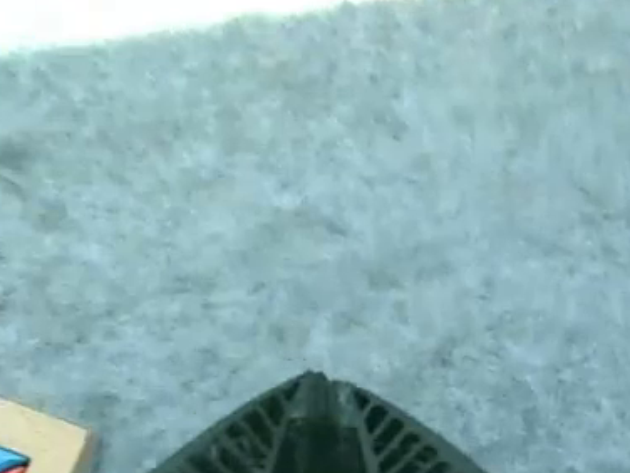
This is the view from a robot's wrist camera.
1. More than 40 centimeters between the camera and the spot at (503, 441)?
No
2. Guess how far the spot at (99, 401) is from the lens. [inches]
6.7 inches
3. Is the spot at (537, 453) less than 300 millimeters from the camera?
Yes
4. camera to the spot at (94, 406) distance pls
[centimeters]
17.0 centimeters
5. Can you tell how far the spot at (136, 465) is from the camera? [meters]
0.164 meters
